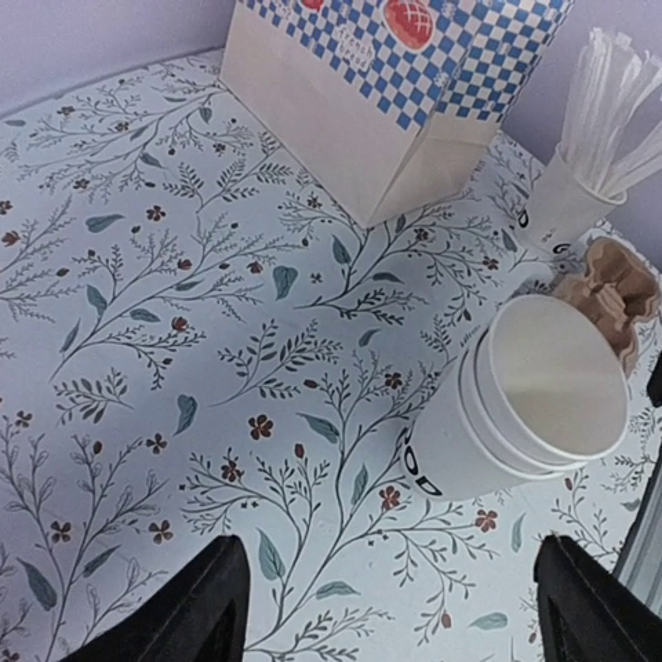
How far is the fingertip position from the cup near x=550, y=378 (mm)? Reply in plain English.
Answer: About 186 millimetres.
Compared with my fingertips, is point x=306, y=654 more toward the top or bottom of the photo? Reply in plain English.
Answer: Point x=306, y=654 is nearer the bottom of the photo than the fingertips.
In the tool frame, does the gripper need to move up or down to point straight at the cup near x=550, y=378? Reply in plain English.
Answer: Move down.
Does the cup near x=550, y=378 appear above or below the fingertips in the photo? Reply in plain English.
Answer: The cup near x=550, y=378 appears above the fingertips in the photo.
